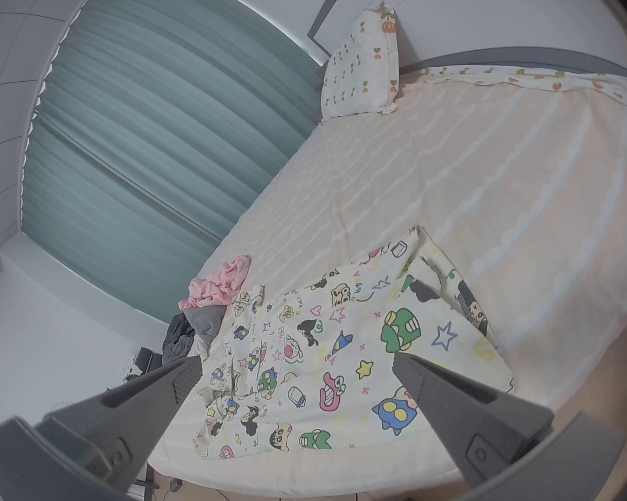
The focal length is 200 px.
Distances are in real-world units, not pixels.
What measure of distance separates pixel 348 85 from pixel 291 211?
0.581 metres

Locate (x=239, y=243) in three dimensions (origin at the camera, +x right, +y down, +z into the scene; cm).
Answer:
(-39.7, -4.0, 104.3)

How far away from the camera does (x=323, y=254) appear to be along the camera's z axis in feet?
1.401

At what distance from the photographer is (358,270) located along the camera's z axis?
1.058 ft

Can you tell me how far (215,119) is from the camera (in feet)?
4.164

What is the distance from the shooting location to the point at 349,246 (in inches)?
14.94

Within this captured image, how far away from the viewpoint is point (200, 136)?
1.307m

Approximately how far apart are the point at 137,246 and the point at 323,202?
6.867 ft

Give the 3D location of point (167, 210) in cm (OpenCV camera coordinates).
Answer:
(-129.5, -36.9, 152.6)

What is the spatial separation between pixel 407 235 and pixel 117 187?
218.8 cm

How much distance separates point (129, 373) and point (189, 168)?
2.358 m

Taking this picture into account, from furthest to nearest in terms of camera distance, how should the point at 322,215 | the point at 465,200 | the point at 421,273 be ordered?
the point at 322,215, the point at 465,200, the point at 421,273

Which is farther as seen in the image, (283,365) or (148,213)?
(148,213)

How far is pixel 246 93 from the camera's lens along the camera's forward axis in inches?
48.23

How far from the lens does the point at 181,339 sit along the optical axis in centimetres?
76.6

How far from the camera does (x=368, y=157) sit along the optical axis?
1.662ft

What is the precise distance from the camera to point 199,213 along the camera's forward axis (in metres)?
1.627

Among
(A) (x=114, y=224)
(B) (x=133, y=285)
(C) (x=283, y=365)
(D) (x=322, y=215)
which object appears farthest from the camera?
(B) (x=133, y=285)

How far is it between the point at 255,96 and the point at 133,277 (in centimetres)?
224.4

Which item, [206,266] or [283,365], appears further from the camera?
[206,266]

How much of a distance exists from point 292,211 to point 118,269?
7.734 ft

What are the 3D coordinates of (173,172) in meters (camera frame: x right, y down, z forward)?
(-1.139, -0.663, 1.387)

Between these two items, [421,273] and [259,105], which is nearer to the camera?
[421,273]
